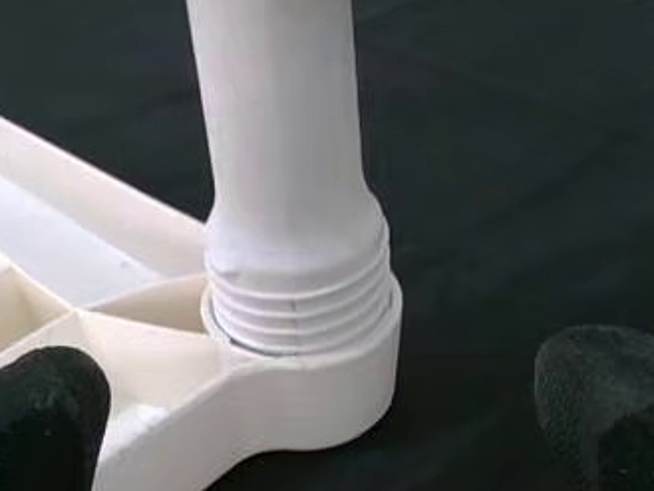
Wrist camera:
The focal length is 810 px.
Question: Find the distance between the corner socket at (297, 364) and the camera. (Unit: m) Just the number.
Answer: 0.197

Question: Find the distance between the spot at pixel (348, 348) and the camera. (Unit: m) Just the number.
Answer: 0.201

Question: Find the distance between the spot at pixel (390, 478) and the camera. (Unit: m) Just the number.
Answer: 0.220

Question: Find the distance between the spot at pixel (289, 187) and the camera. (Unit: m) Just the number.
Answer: 0.183

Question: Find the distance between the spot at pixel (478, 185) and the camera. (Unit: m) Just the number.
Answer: 0.345

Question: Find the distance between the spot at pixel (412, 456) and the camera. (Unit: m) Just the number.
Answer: 0.226

